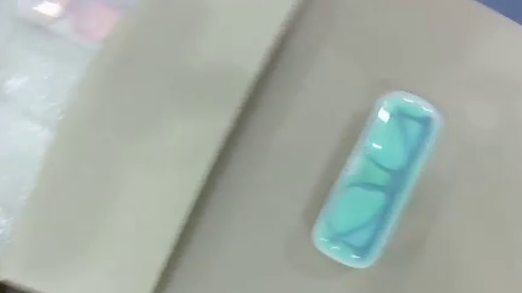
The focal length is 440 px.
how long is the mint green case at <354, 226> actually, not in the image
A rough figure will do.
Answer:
158 millimetres
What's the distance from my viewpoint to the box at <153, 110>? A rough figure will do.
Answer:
331 millimetres
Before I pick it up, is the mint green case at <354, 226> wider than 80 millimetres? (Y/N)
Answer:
N
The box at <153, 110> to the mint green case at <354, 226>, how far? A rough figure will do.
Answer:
190 millimetres
